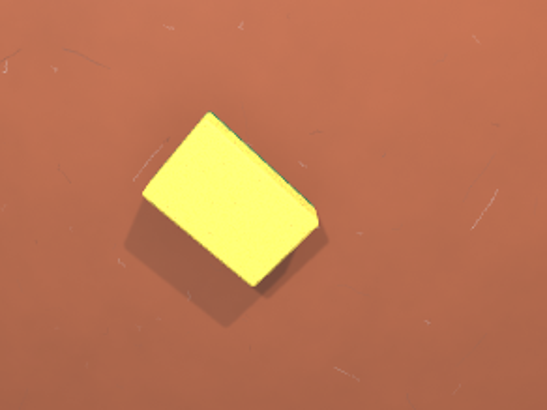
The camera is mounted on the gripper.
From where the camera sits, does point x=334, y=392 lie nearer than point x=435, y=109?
No.
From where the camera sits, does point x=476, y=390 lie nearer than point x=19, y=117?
No.
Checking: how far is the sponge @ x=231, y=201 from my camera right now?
~37.3 cm.
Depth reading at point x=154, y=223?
~41.4 cm.
